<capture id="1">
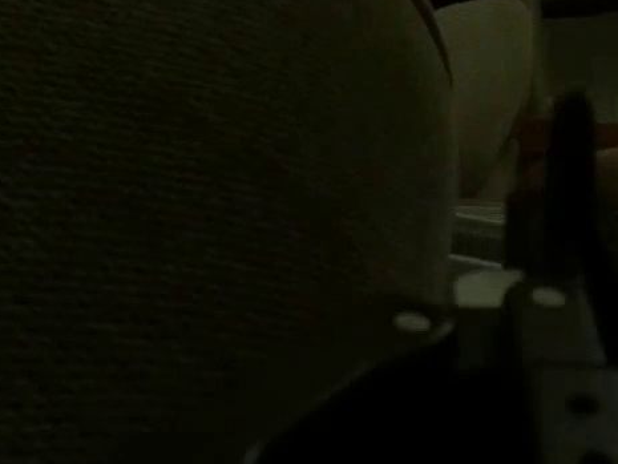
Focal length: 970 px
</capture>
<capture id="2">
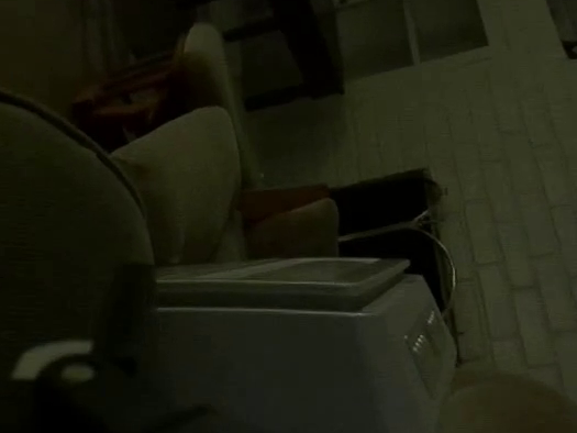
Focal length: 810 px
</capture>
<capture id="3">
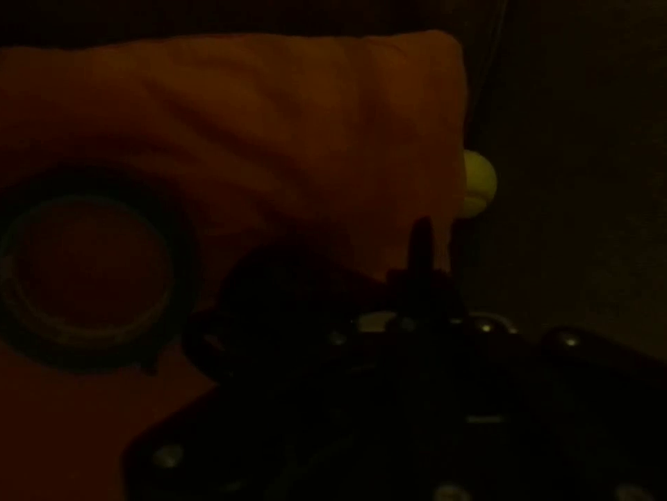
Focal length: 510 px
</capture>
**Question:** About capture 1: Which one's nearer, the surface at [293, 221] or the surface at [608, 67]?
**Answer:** The nearer one is the surface at [293, 221].

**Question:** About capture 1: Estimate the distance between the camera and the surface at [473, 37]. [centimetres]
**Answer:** The camera is 114.4 centimetres from the surface at [473, 37].

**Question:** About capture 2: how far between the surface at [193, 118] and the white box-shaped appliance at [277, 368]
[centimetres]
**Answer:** Roughly 90.2 centimetres.

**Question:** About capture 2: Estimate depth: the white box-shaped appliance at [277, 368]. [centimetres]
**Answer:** About 56.4 centimetres from the camera.

